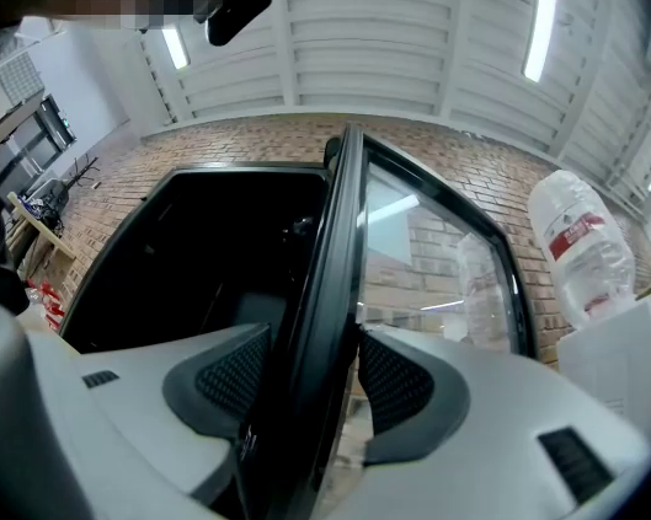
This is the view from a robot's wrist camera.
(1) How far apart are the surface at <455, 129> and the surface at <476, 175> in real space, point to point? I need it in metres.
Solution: 0.654
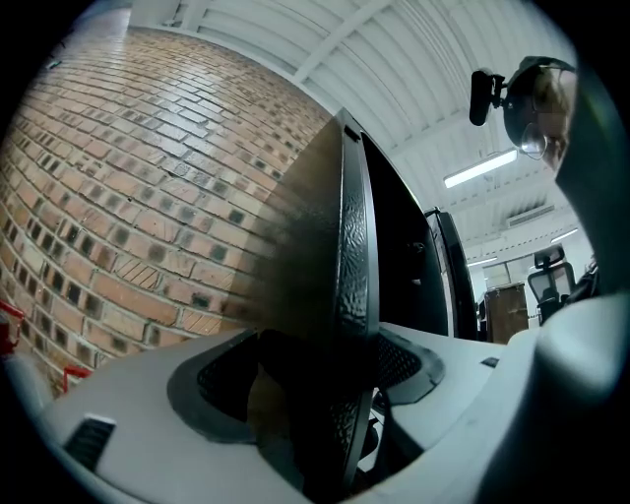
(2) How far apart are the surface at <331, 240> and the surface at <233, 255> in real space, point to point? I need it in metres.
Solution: 0.354
